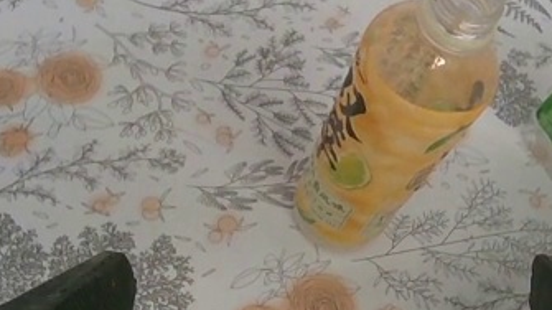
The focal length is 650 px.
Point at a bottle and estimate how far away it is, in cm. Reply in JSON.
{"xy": [422, 76], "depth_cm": 25.7}
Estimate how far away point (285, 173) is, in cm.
42.9
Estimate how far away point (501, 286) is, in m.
0.431
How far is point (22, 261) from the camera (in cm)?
36.6
